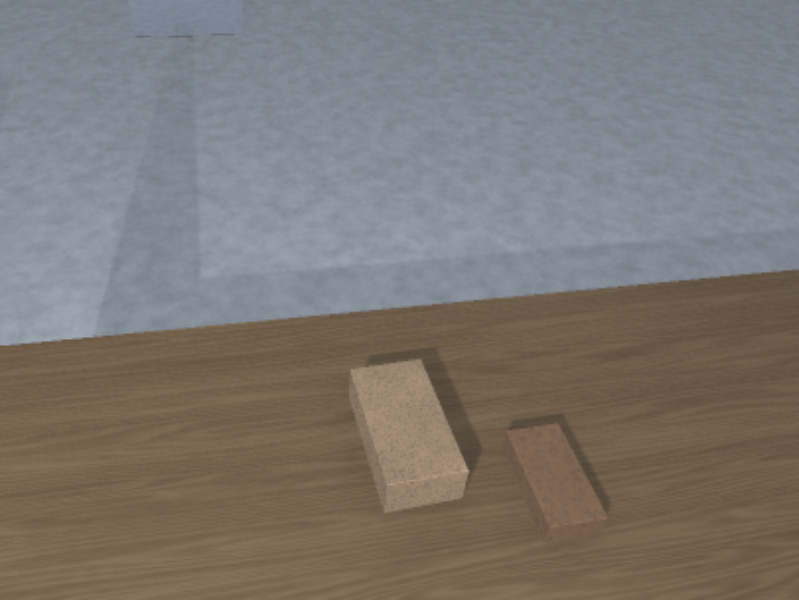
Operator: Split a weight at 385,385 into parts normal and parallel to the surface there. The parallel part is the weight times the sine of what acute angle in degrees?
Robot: About 0 deg.
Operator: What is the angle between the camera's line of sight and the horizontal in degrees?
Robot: About 40 deg.
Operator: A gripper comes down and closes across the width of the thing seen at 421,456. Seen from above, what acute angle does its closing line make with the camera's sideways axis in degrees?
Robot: About 20 deg.
